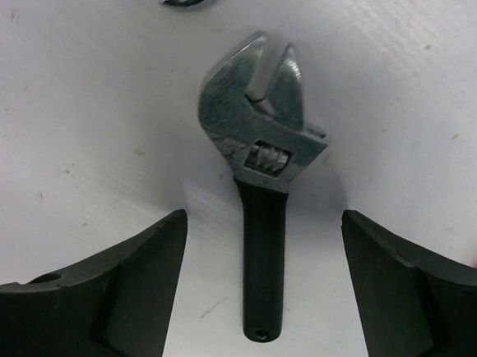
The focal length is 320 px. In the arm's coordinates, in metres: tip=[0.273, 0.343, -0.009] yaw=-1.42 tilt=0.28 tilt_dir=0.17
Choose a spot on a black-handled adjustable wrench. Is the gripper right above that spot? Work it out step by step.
Black-handled adjustable wrench: at (261, 214)
Going straight down, the gripper lands at: (262, 217)
Offset right in the image ≈ 0.000 m
Offset up in the image ≈ 0.003 m
Image right, in the arm's axes = (cos(yaw), sin(yaw)) = (cos(-1.42), sin(-1.42)) = (0.150, -0.989)
Image up, in the arm's axes = (-sin(yaw), cos(yaw)) = (0.989, 0.150)
Move = offset right × image right + offset up × image up = 0.000 × (0.150, -0.989) + 0.003 × (0.989, 0.150) = (0.003, 0.000) m
New position = tip + move = (0.273, 0.343) + (0.003, 0.000) = (0.276, 0.343) m
Distance to move = √(0.003² + 0.000²) = 0.003 m
Lined up (within 0.02 m)? 0.003 < 0.02, so yes
